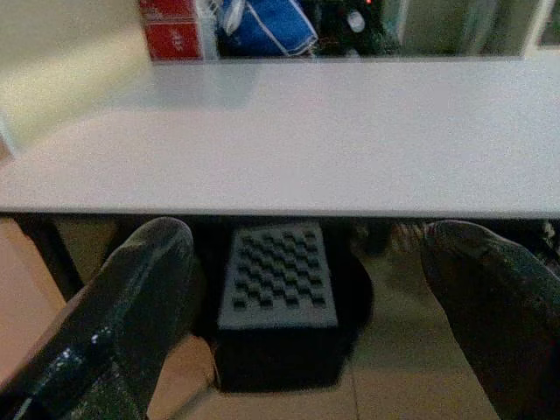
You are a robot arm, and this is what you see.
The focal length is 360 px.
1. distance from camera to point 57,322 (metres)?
0.064 m
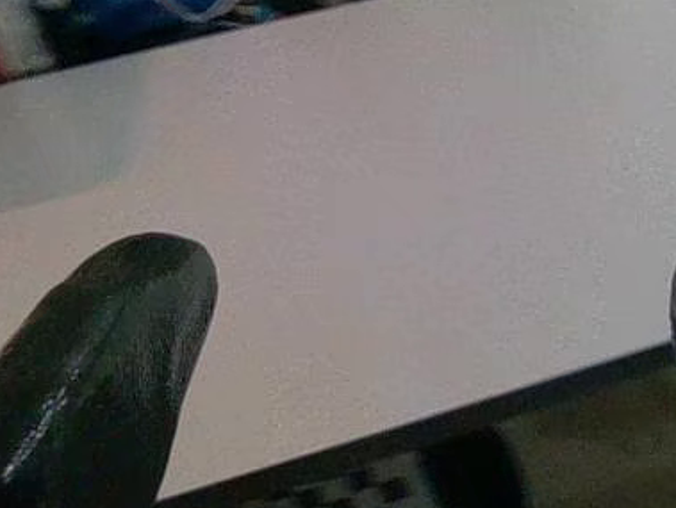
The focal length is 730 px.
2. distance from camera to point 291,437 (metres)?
0.293 m
